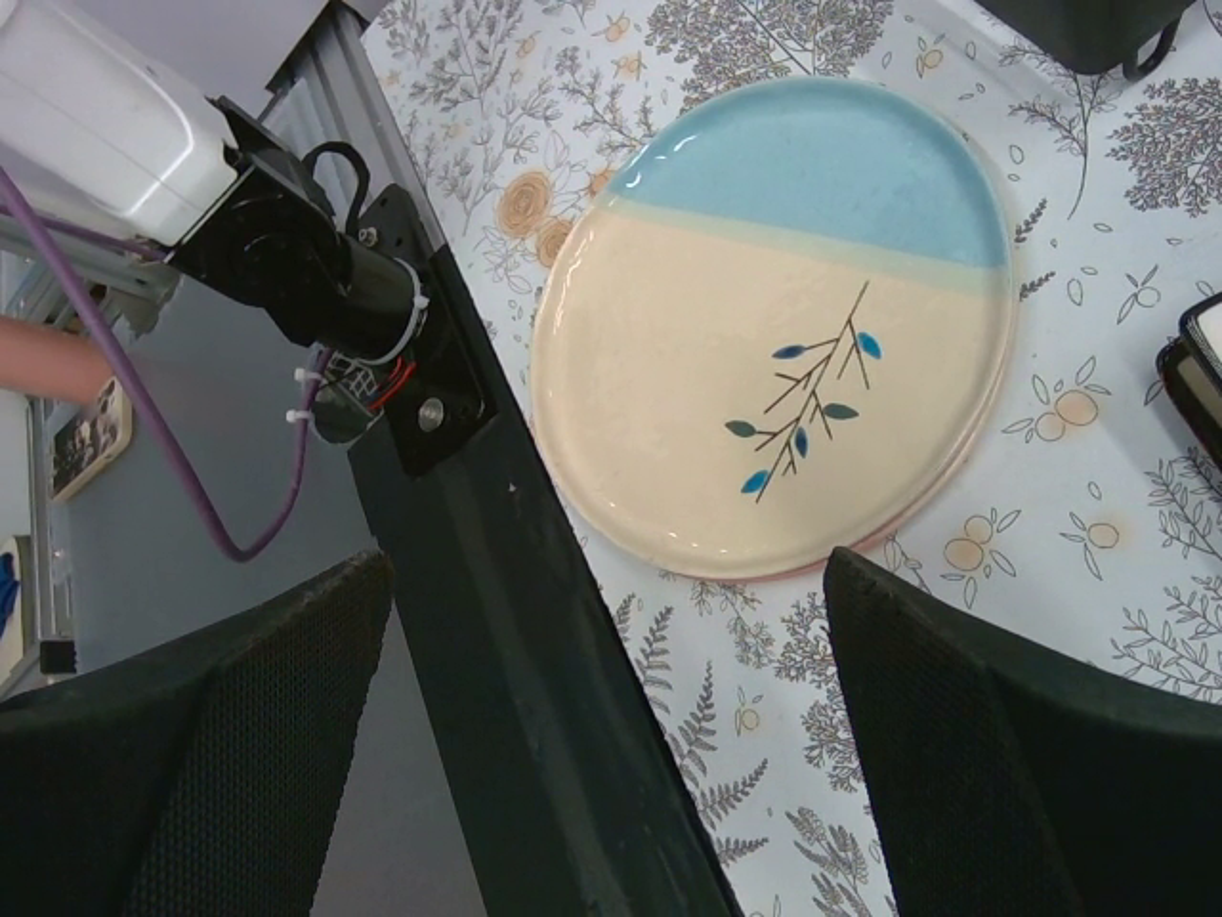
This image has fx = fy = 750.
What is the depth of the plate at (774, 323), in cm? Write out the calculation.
Actual size ≈ 20.3 cm
Edge pixels: (651, 562), (898, 96)
Size in pixels = √((898 − 651)² + (562 − 96)²) = 527 px
Depth = focal length × actual size / size in pixels = 750 × 20.3 / 527 = 28.9 cm
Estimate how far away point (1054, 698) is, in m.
0.075
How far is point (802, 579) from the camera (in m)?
0.290
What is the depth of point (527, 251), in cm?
41.1
